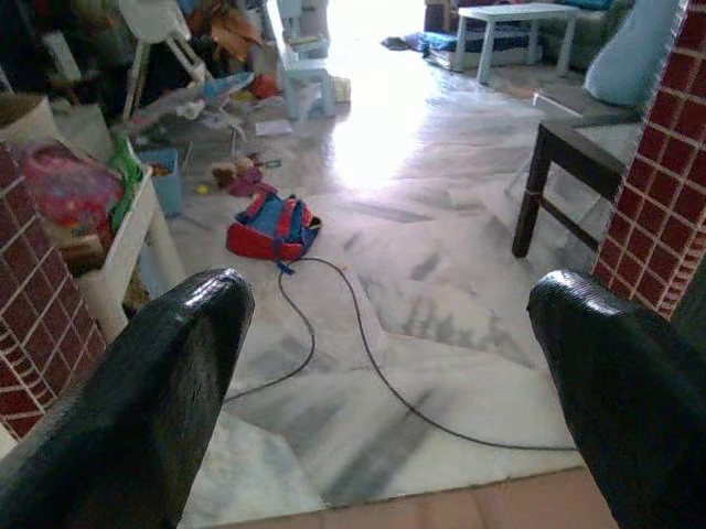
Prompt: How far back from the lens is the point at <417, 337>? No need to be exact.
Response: 1.09 metres

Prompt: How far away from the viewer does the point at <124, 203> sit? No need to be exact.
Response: 0.89 metres

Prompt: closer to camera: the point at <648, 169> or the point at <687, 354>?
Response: the point at <687, 354>

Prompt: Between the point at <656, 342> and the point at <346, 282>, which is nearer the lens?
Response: the point at <656, 342>

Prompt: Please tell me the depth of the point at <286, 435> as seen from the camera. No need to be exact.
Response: 0.90 metres

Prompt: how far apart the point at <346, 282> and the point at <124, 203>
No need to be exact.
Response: 0.61 metres

